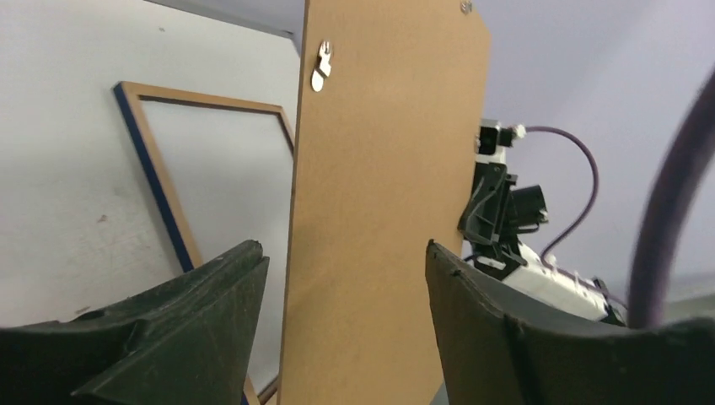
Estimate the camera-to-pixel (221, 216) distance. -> 50.9 centimeters.
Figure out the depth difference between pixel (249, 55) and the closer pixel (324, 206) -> 54.6 centimeters.
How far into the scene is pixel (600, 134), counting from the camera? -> 83.4 centimeters.
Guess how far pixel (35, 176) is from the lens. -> 33.0 centimeters.
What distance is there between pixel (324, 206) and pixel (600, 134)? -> 89.4 centimeters.
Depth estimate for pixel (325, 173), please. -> 17.4 centimeters.
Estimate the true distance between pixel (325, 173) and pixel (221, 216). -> 37.9 centimeters.
